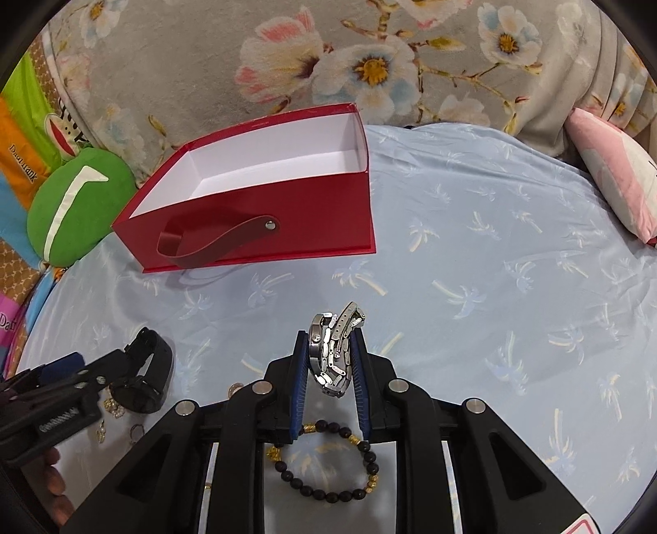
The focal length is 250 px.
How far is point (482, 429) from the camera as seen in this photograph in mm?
49

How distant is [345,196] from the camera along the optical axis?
0.686 ft

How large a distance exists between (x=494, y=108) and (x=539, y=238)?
359 millimetres

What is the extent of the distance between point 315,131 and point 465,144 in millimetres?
274

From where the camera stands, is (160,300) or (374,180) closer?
(160,300)

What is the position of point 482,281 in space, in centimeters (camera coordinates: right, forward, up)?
(14.6, 21.3, -0.5)

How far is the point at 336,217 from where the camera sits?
22.8cm

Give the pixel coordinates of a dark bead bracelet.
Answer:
[328,464]

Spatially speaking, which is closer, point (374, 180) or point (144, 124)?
point (374, 180)

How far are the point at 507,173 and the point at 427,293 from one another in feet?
1.070

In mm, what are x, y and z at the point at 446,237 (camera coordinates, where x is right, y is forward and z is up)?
(130, 262, 43)

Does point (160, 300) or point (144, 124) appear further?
point (144, 124)

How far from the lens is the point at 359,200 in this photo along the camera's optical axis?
21.2cm

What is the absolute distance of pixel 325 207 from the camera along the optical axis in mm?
219

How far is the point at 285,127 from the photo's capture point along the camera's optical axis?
369 mm

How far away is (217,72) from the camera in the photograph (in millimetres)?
335

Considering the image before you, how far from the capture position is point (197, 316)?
9.09 inches

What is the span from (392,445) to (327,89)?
21.46 inches

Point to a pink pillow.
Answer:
(616, 173)

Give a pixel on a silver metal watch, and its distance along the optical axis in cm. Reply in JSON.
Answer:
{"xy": [335, 349], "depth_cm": 11.0}
